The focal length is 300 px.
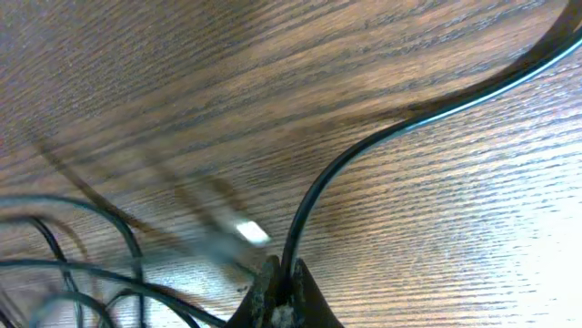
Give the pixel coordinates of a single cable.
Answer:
[361, 146]

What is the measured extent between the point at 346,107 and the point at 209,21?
57 millimetres

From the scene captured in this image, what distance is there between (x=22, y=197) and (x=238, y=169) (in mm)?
140

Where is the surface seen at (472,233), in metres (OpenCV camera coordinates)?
(0.057, 0.022, 0.090)

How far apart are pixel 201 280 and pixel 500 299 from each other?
4.46 inches

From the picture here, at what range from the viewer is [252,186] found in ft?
0.369

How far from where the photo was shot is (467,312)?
96 millimetres

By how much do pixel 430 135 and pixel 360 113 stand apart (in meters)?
0.022

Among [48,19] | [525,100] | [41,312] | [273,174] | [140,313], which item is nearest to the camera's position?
[525,100]

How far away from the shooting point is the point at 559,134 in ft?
0.255

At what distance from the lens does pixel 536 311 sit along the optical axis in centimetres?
8.9

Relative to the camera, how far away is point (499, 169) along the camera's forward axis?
84mm

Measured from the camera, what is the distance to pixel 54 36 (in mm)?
129

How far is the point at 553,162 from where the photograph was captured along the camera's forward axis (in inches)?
3.13

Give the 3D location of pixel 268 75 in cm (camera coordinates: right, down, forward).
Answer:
(-0.7, -3.0, 10.1)

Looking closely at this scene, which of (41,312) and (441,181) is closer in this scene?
(441,181)

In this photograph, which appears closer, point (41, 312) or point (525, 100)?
point (525, 100)

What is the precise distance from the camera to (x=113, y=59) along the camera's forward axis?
121 mm
